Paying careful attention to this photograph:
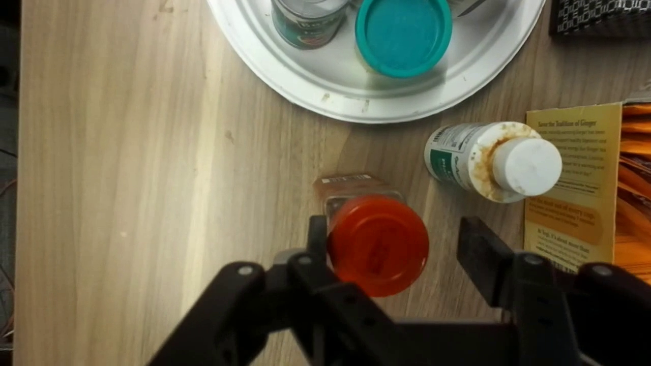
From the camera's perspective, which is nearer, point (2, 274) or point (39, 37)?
point (39, 37)

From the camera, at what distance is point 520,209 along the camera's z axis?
268 mm

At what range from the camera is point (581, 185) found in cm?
20.8

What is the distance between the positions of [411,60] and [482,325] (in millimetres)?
147

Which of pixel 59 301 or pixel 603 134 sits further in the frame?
pixel 59 301

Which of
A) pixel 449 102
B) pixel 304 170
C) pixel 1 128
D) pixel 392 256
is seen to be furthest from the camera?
pixel 1 128

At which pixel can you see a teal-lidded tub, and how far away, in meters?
(404, 35), 0.198 meters

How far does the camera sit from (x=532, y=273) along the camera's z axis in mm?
114

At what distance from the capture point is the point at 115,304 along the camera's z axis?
0.881 ft

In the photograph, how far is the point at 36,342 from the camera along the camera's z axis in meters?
0.271

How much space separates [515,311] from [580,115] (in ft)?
0.532

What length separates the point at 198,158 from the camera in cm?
25.5

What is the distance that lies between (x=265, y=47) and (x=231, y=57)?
0.102 ft

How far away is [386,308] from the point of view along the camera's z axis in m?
0.277

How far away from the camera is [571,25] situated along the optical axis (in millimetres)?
225

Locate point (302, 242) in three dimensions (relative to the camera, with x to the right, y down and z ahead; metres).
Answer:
(-0.018, 0.041, 0.267)

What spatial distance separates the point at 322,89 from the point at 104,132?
15.0 cm

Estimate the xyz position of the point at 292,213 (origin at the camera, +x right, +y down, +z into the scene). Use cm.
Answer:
(-2.5, 2.0, 26.3)
